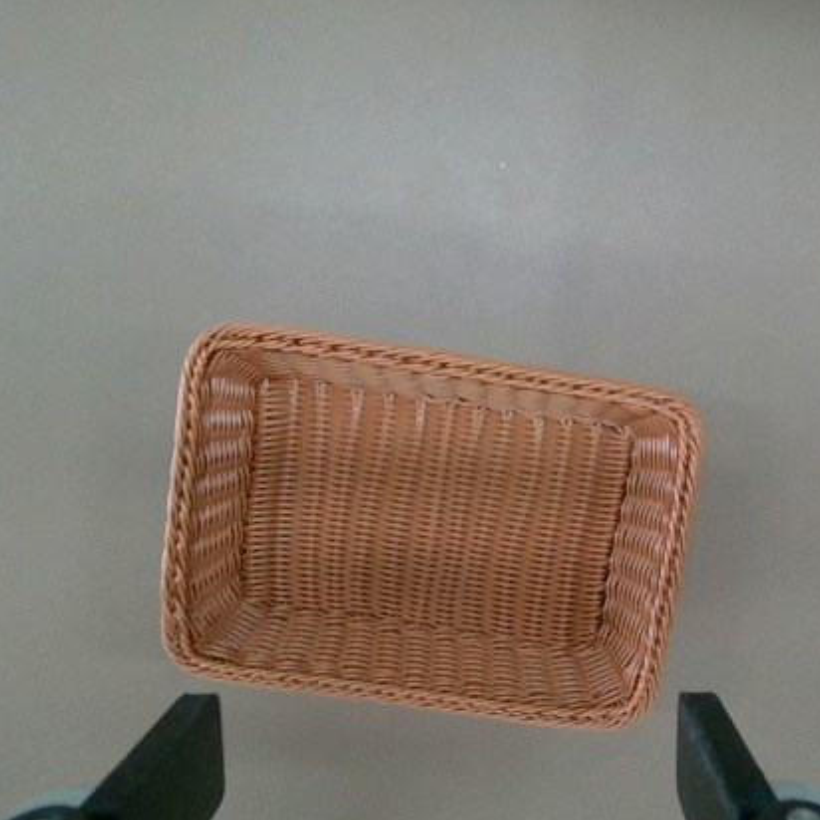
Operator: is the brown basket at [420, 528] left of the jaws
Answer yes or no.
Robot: Yes
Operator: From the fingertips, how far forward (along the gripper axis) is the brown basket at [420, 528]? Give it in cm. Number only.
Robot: 40.8
